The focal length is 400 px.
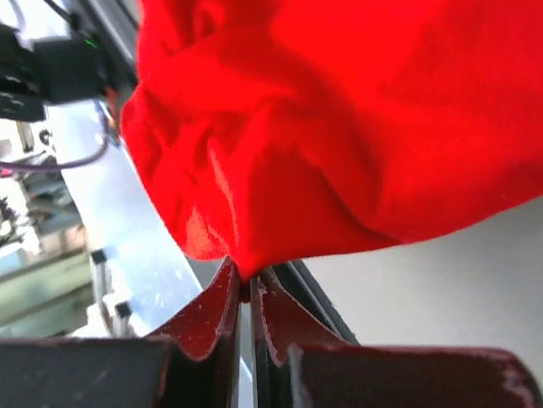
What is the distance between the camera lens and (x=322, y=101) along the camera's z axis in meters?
0.141

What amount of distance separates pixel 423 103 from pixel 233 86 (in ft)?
0.213

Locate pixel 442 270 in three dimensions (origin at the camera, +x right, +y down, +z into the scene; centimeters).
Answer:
(6.8, 2.6, 15.9)

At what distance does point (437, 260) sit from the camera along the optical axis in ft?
0.525

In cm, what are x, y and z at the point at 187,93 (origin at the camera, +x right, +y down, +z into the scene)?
(-3.2, -4.3, 15.4)

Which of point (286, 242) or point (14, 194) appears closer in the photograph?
point (286, 242)

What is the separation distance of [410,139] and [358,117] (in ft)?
0.066

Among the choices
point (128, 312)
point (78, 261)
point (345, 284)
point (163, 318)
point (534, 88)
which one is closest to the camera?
point (534, 88)

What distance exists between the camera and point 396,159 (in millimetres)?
125

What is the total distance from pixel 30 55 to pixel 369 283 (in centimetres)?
34.4

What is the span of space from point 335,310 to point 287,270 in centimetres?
4.4

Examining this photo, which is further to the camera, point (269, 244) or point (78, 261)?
point (78, 261)

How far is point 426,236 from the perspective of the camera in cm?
12.7

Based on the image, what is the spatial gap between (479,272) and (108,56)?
1.213ft

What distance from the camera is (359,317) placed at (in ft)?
0.695

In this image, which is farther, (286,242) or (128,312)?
(128,312)

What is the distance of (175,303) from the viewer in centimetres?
46.2

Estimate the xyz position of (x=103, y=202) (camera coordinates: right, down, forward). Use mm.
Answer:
(-268, -2, 625)

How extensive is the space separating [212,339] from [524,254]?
11.1 cm

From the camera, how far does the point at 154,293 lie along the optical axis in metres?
0.530

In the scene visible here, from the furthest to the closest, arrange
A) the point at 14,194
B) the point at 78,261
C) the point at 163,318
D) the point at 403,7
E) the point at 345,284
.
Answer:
the point at 78,261 → the point at 14,194 → the point at 163,318 → the point at 345,284 → the point at 403,7

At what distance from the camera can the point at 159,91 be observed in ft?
0.523

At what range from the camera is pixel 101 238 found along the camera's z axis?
741 millimetres
